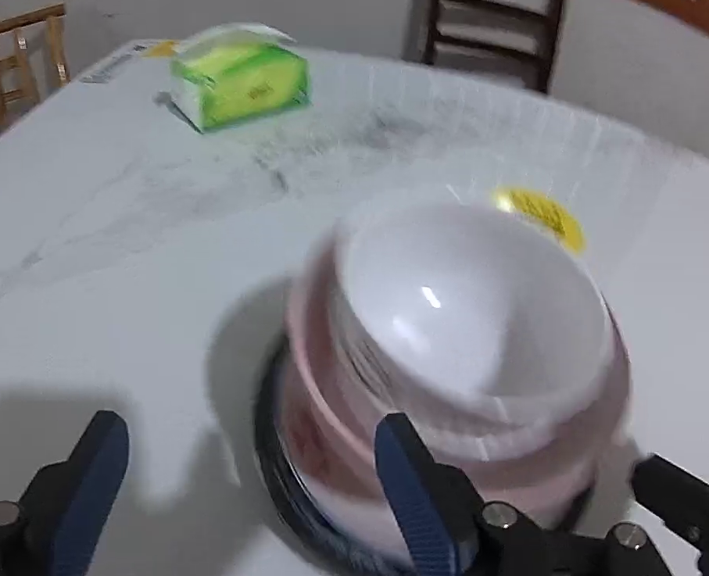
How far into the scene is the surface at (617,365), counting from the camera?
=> Approximately 185 mm.
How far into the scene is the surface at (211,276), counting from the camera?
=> Approximately 329 mm.
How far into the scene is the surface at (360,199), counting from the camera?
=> Approximately 408 mm.
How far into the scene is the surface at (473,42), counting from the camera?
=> Approximately 1052 mm.
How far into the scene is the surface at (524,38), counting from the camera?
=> Approximately 1063 mm.
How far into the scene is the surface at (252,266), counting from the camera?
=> Approximately 340 mm.
